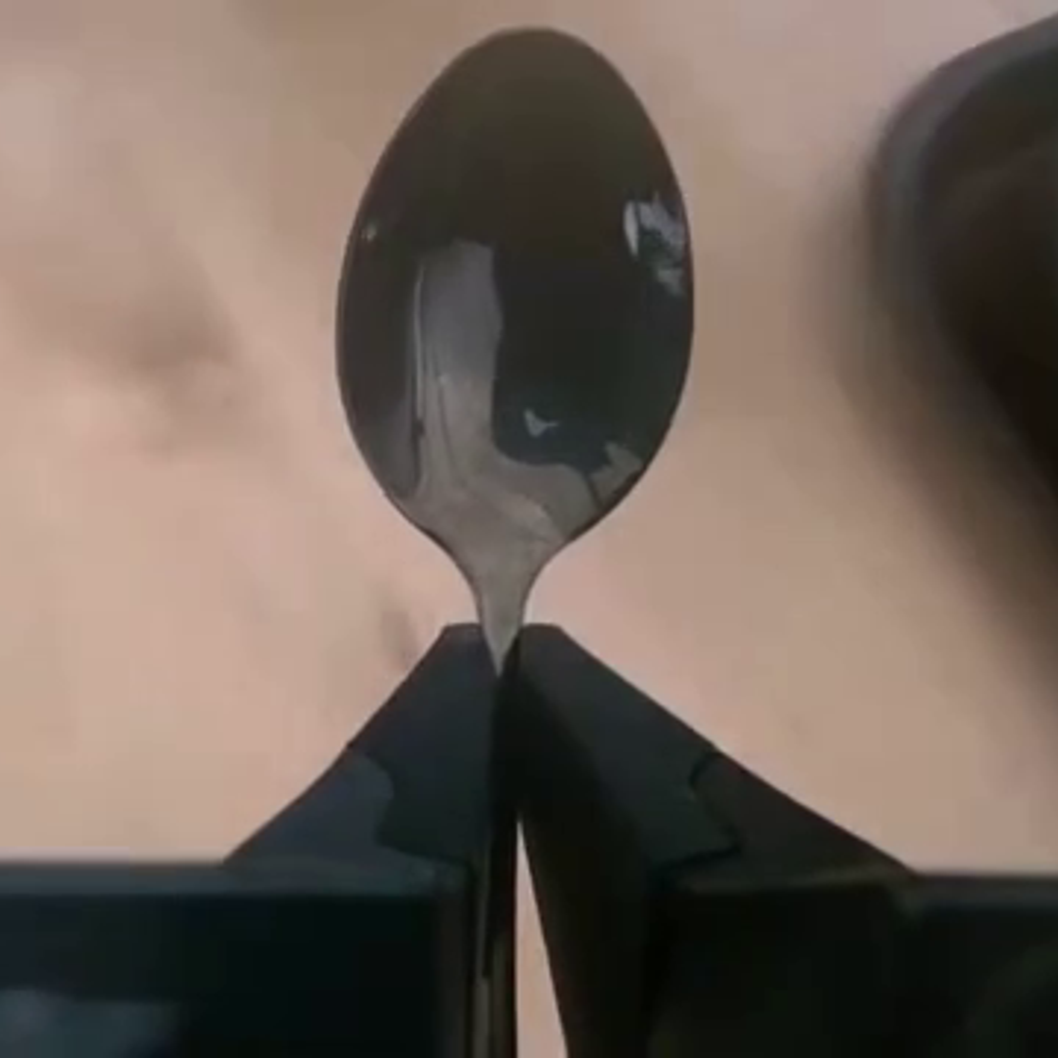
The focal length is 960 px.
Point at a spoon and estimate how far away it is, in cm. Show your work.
Pixel: (518, 251)
Edge pixels: (357, 218), (659, 442)
Size in pixels = sqrt((659 - 357)^2 + (442 - 218)^2) = 376 px
True size ≈ 4.3 cm
Depth = focal length * true size / size in pixels = 960 * 4.3 / 376 = 11.0 cm
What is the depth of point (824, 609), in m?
0.211
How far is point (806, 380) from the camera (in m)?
0.229
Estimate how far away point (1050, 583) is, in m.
0.212
